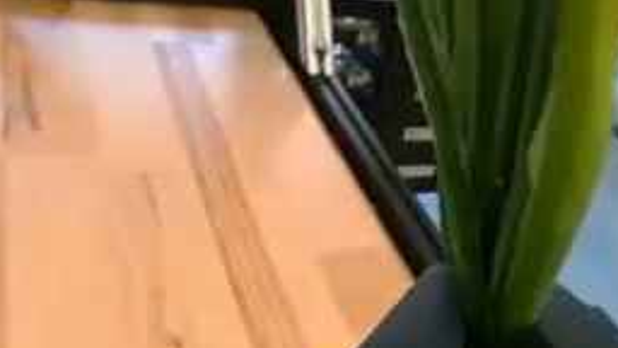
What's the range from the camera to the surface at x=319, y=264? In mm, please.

391 mm.

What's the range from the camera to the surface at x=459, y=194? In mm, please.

91 mm.

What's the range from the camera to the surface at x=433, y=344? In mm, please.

80 mm.

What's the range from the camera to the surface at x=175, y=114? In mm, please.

481 mm.

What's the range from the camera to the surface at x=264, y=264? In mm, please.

382 mm.

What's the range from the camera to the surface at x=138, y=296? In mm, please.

348 mm.

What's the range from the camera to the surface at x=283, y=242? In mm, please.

400 mm.

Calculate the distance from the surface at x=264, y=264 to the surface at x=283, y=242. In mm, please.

22 mm.

